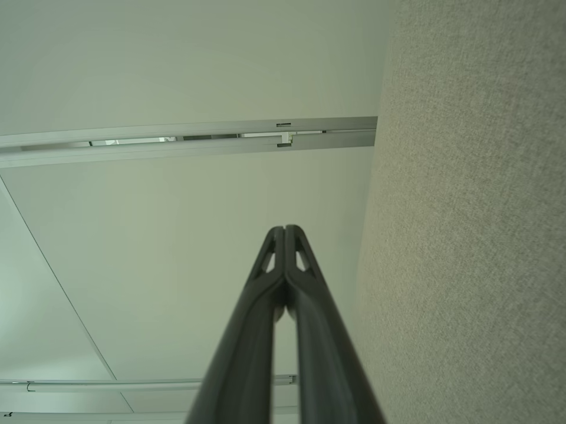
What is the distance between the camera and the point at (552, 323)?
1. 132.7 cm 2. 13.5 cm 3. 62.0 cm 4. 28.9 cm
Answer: 2.
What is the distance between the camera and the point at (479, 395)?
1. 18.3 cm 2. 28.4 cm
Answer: 1.
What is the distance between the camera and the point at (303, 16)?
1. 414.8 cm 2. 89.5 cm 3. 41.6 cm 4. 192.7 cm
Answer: 3.
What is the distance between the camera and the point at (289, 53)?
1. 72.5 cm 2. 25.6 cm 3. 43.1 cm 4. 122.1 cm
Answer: 3.
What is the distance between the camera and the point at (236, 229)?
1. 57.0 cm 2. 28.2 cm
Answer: 1.
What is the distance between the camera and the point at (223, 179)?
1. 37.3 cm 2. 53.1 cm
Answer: 2.
